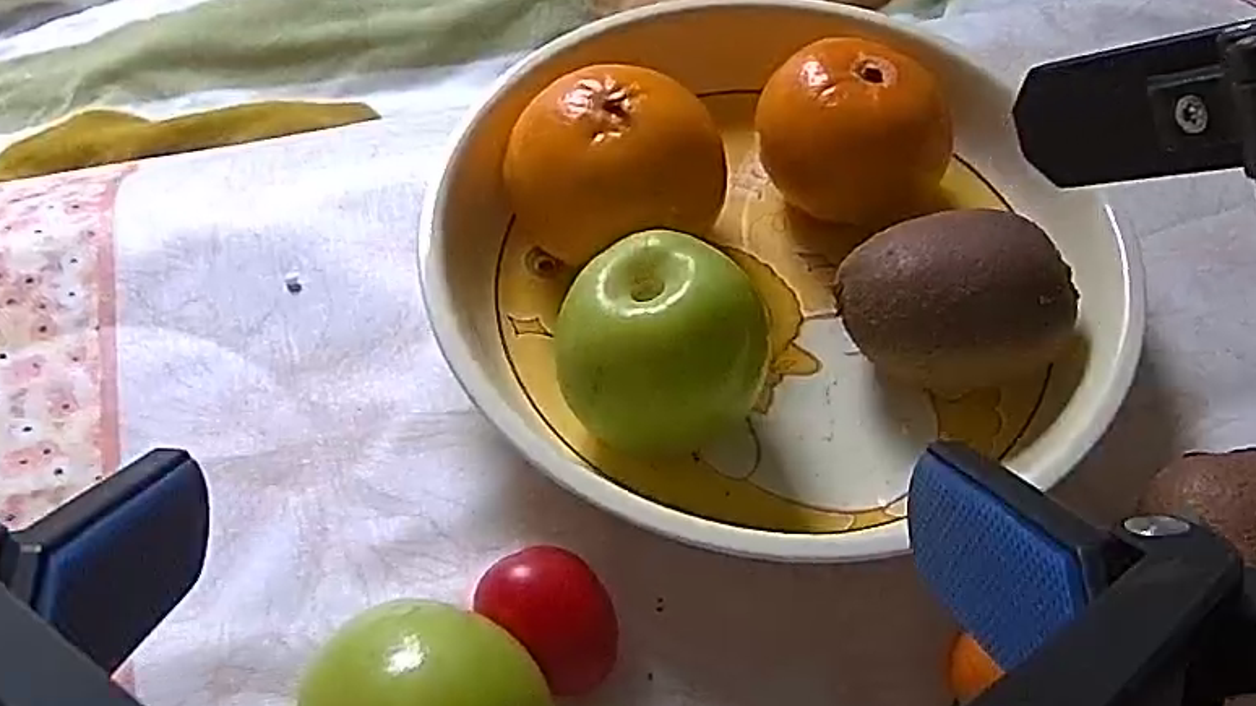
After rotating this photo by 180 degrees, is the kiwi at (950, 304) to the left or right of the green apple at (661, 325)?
left

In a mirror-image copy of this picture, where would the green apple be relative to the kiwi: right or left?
right

